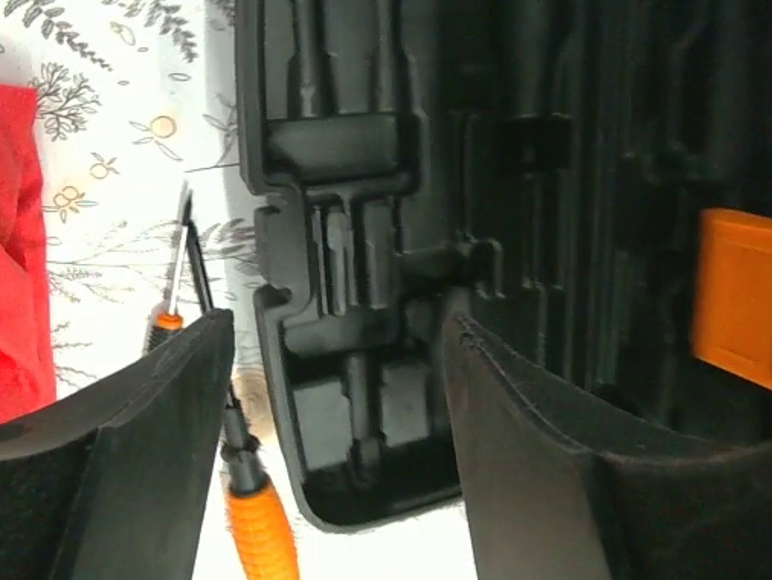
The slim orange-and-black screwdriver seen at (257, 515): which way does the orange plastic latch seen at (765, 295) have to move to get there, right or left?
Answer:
Left
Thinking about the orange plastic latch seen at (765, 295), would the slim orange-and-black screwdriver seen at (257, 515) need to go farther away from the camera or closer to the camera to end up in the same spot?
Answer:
Closer
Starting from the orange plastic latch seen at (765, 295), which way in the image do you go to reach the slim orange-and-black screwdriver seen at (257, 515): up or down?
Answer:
Down
